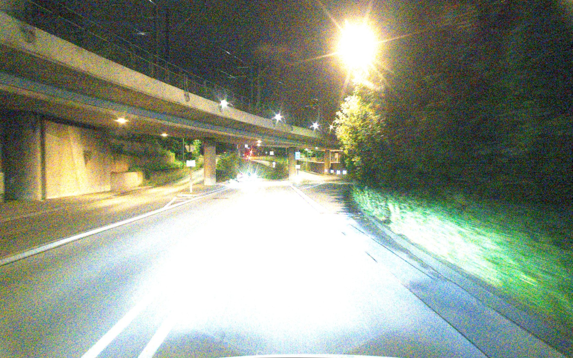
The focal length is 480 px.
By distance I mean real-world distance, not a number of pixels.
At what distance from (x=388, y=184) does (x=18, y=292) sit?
38.9ft

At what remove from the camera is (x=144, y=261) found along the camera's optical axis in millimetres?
8642

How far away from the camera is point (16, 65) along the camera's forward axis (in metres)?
18.6

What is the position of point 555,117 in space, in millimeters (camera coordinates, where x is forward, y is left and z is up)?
(5834, -3199, 677)

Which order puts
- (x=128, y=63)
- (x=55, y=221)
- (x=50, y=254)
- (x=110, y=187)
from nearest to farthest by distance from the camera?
(x=50, y=254), (x=55, y=221), (x=128, y=63), (x=110, y=187)

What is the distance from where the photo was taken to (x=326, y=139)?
78.0 m

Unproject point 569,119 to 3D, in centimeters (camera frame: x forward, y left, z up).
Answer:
(551, -318, 62)

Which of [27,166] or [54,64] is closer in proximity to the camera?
[54,64]

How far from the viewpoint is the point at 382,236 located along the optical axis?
12.4m

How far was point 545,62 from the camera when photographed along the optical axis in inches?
223

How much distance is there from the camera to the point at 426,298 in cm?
622

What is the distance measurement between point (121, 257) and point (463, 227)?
246 inches

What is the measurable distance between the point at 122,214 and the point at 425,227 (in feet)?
42.6

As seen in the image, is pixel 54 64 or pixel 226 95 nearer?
pixel 54 64

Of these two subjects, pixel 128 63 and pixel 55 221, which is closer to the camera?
pixel 55 221

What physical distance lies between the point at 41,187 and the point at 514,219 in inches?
1034

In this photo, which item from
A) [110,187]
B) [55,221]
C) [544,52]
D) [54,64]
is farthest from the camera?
[110,187]

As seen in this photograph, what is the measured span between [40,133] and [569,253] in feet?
90.3

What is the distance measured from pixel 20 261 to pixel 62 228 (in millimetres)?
5486

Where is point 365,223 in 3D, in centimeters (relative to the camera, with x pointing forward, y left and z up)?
(1559, -241, -147)

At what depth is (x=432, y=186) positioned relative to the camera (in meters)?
12.1

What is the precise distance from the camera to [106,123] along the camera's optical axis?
33633 mm

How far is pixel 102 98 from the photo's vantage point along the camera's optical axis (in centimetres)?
2636
